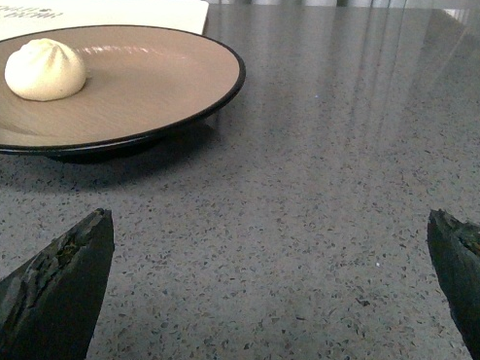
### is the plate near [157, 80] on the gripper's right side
No

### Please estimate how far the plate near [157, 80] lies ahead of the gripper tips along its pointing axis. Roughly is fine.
About 23 centimeters

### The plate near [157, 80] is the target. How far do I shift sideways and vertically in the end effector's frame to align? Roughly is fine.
7 centimeters to the left; 6 centimeters down

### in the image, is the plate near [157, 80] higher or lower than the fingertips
Higher

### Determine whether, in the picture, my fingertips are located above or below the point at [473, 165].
Below

